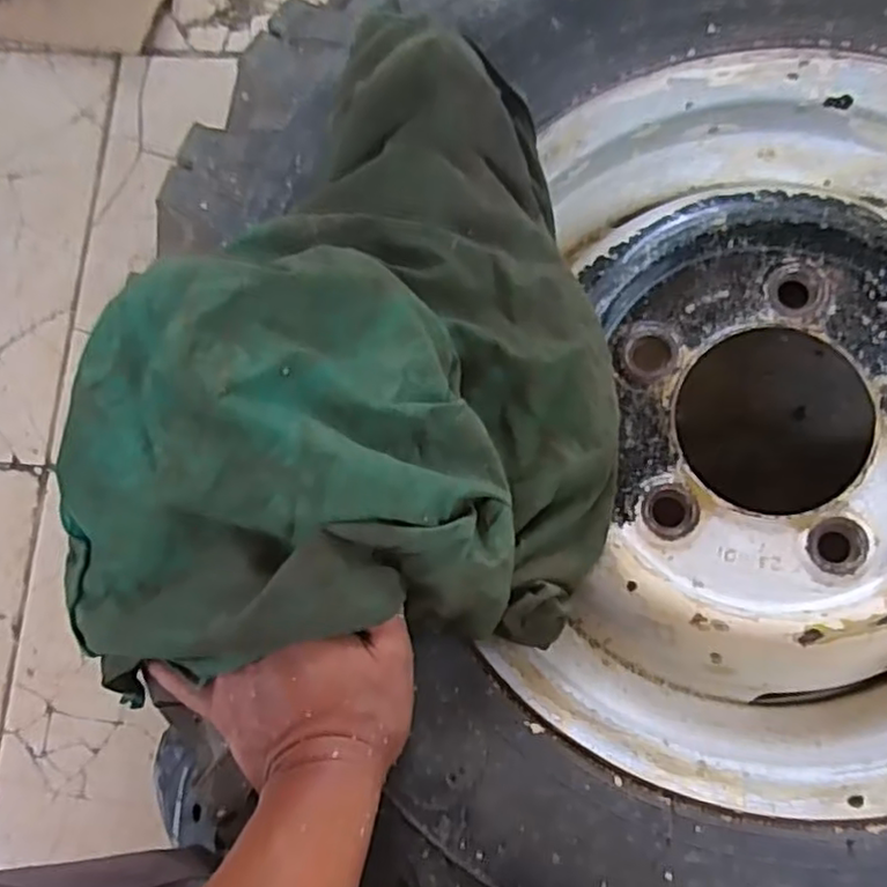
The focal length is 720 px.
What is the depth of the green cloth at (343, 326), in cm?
37.4
